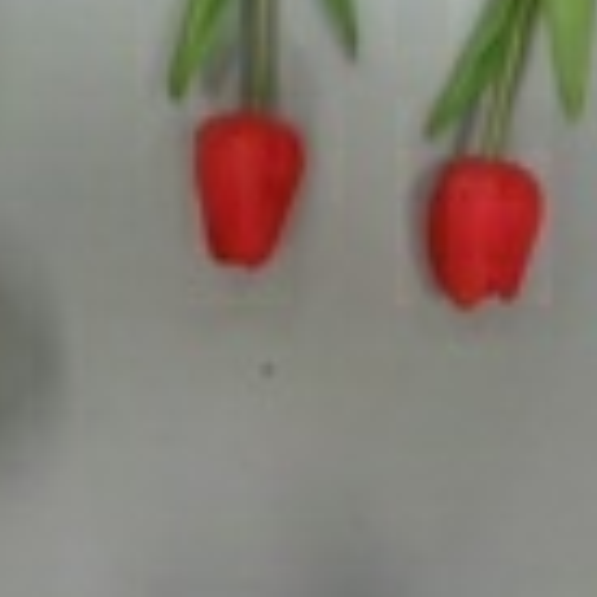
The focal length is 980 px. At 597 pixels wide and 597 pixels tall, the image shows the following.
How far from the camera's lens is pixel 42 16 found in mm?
302

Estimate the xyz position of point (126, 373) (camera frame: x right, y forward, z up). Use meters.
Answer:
(-0.060, 0.339, -0.026)

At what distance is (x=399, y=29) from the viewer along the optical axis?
0.302 m

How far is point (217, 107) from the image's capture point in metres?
0.310

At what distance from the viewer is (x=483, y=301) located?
32.9 centimetres

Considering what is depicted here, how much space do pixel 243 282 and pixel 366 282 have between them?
1.62 inches

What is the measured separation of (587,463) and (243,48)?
18.5cm

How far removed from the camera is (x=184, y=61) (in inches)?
10.99

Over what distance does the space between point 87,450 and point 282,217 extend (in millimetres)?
119

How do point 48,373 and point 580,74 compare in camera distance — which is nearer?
point 580,74

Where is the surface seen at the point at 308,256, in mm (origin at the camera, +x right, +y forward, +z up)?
(3, 325, 14)

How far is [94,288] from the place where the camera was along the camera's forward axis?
32.9cm

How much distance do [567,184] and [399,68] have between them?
0.214 feet

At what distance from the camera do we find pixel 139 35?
0.304 m

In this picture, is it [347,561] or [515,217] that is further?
[347,561]

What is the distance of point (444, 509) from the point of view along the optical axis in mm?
355

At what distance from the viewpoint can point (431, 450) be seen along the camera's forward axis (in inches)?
13.66

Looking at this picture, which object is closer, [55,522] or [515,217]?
[515,217]

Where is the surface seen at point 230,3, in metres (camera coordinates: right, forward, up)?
(-0.020, 0.299, 0.087)

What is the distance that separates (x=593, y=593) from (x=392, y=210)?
0.549 feet

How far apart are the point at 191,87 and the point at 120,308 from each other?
77 millimetres
